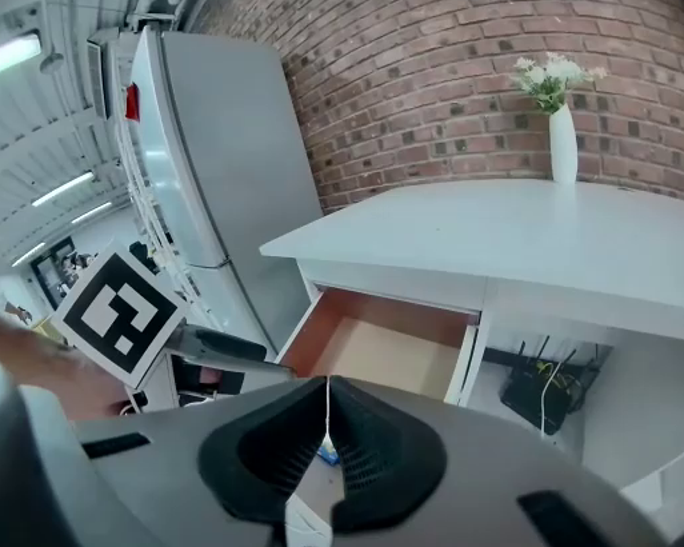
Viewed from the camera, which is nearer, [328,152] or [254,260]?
[254,260]

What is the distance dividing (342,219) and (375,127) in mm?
534

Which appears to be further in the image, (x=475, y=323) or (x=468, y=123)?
(x=468, y=123)

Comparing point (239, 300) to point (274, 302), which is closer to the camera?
point (239, 300)

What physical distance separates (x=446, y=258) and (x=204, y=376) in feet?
0.698

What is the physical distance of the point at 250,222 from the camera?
0.649 meters

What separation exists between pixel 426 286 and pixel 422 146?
0.613 m

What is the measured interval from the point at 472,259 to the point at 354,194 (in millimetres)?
806

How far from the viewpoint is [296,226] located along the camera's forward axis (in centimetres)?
82.2

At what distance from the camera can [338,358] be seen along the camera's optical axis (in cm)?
41.2

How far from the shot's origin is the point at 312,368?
1.389 ft

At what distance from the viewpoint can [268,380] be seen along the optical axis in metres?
0.153

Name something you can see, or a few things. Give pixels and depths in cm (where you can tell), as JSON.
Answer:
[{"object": "router", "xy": [542, 392]}, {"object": "drawer", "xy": [383, 346], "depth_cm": 38.2}]

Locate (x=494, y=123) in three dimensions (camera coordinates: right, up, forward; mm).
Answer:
(456, 449, 451)

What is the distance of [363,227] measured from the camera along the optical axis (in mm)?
300

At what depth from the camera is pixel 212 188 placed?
1.742 ft

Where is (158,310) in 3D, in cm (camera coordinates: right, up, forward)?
(-11.7, -2.2, 10.0)

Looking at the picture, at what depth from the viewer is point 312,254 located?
249 mm
